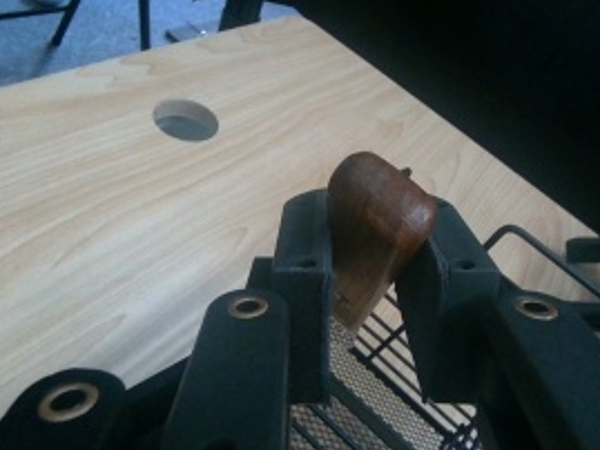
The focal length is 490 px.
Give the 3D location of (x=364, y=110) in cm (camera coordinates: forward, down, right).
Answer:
(47.1, -11.3, 6.4)

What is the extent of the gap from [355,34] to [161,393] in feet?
4.726

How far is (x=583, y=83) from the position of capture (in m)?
1.067

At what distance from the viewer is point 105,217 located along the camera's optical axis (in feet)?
0.977

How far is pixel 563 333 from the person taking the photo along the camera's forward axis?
64 mm

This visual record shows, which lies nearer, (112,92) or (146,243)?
(146,243)

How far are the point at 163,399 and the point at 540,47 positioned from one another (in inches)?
49.42

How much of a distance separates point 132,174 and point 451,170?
287 millimetres

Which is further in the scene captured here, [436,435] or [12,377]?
[436,435]

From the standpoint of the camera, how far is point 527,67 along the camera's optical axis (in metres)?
1.125

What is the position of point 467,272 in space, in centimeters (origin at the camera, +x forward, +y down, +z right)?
(7.4, 0.7, 2.6)

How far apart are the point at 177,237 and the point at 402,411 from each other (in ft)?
0.557

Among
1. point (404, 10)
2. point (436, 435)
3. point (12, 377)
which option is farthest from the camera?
point (404, 10)

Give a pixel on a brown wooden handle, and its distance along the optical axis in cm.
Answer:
(378, 217), 8.5 cm

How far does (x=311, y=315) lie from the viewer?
3.05 inches

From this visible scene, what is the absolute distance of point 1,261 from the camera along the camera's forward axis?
0.260 m

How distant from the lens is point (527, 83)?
1.140 m

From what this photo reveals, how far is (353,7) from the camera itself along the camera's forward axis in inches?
52.88
